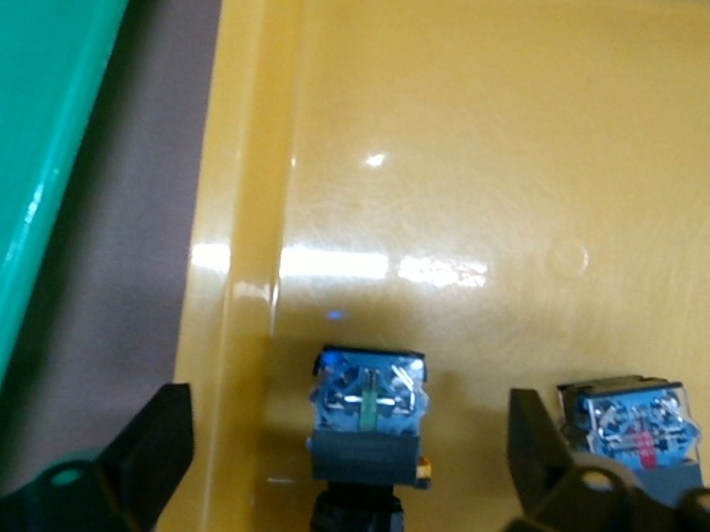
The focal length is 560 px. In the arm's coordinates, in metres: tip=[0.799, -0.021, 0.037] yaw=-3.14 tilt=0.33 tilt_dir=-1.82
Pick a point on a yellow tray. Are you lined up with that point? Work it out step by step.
Yellow tray: at (503, 112)
Where the gripper would land: (355, 399)
Error right in the image ≈ 0.059 m
Error up in the image ≈ 0.103 m
Image right, in the arm's axes = (cos(yaw), sin(yaw)) = (cos(-3.14), sin(-3.14)) = (-1.000, -0.002)
Image up, in the arm's axes = (-sin(yaw), cos(yaw)) = (0.002, -1.000)
Move = error right * image right + error up * image up = 0.059 * (-1.000, -0.002) + 0.103 * (0.002, -1.000) = (-0.059, -0.103) m
New position = tip + move = (0.799, -0.021) + (-0.059, -0.103) = (0.740, -0.124) m
Length of the move = sqrt((-0.059)^2 + (-0.103)^2) = 0.119 m
Lined up (within 0.02 m)? 0.119 >= 0.02, so no
